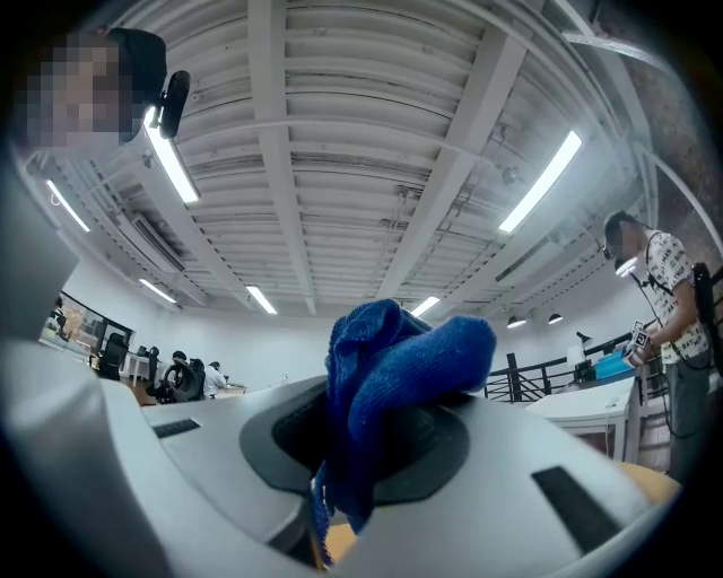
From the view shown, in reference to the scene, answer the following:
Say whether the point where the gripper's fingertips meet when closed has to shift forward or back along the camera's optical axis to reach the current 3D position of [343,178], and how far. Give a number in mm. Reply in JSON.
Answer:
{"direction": "forward", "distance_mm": 1482}

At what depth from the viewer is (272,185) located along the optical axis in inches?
53.61

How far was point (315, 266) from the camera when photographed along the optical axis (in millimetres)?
2895

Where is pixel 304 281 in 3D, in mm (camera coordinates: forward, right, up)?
(2927, -980, 95)

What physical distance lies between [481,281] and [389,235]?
6.869 ft

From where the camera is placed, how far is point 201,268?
2818 mm

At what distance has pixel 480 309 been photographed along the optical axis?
13.830ft

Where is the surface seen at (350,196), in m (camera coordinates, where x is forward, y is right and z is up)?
(1.778, -0.103, 1.010)

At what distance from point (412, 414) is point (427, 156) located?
77.86 inches

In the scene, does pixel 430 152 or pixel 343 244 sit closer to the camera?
pixel 430 152

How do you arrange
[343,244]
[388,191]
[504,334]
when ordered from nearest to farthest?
[388,191] → [343,244] → [504,334]

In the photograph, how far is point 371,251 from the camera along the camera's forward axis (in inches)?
101.09

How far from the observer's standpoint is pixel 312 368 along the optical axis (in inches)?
136.57

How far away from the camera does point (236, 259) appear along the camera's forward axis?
2700 mm

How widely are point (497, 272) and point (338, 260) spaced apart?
2764 mm

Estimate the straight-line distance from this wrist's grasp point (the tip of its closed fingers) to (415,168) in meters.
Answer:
1.959

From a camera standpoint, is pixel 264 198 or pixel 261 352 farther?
pixel 261 352

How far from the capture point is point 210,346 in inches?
130.37

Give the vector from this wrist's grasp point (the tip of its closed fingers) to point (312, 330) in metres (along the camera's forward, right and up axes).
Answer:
(3.744, -1.108, -0.960)

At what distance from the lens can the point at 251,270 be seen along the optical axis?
3009mm

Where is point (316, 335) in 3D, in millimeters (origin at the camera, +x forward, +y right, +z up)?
(3806, -999, -1133)

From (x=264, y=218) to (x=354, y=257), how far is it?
1.434 m

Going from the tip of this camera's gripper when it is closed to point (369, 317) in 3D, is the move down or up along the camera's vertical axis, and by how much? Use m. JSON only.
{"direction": "up", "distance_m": 0.037}

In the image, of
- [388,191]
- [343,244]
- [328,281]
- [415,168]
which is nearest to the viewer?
[415,168]

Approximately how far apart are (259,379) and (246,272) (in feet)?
7.748

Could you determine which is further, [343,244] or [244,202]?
[343,244]

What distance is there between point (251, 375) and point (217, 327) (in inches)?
60.77
